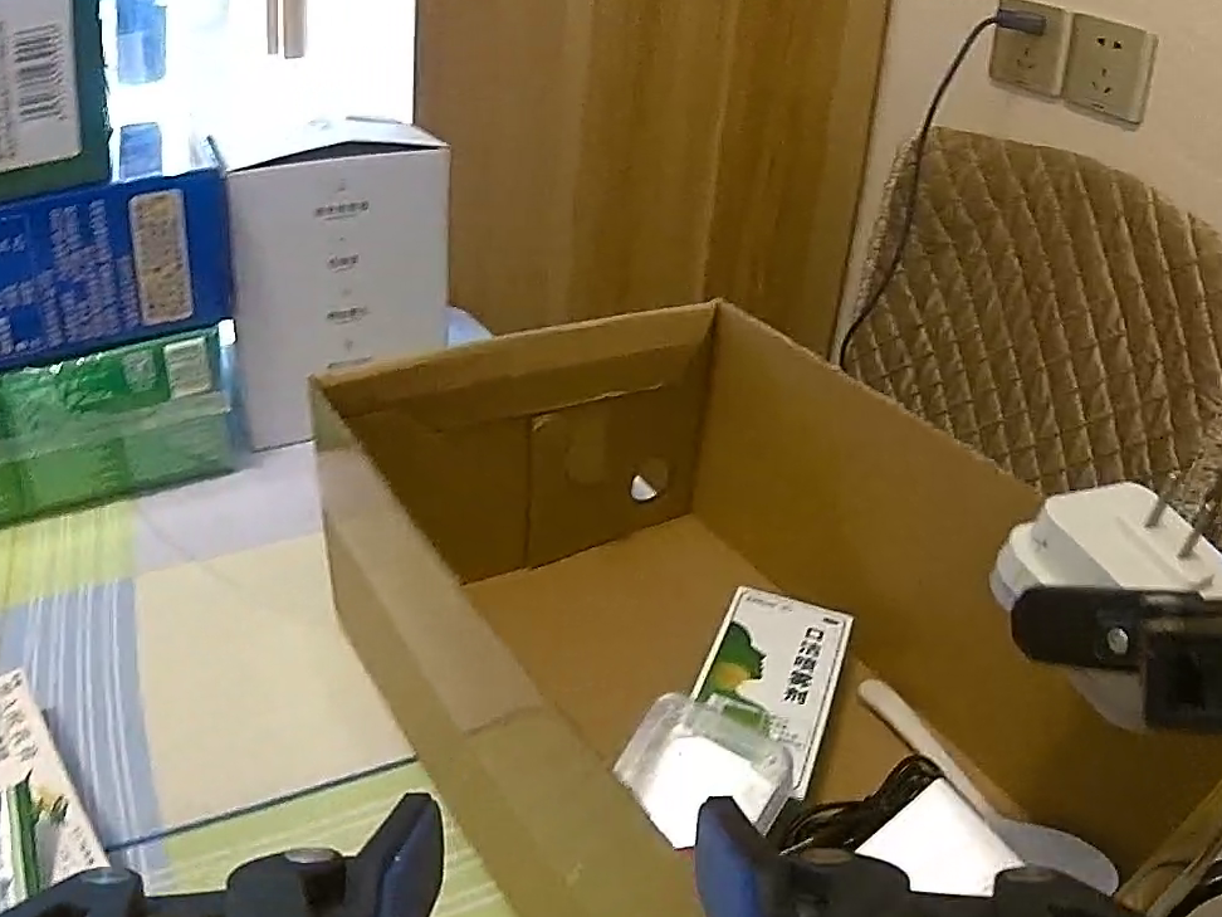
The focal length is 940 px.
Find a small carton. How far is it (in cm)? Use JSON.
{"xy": [3, 736], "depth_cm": 33.0}
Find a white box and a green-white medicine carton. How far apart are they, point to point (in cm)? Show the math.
White box: pixel (342, 277), depth ~ 52.2 cm
Green-white medicine carton: pixel (776, 673), depth ~ 38.6 cm
Offset across the image ~ 31.1 cm
Depth offset = 52.2 - 38.6 = 13.6 cm
Straight-line distance = sqrt(offset across the image**2 + depth offset**2) = sqrt(31.1**2 + 13.6**2) = 33.9 cm
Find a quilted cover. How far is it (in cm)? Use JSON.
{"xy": [1071, 340], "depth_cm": 68.7}
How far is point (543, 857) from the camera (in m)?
0.268
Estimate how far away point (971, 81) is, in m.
0.750
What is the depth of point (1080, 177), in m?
0.648
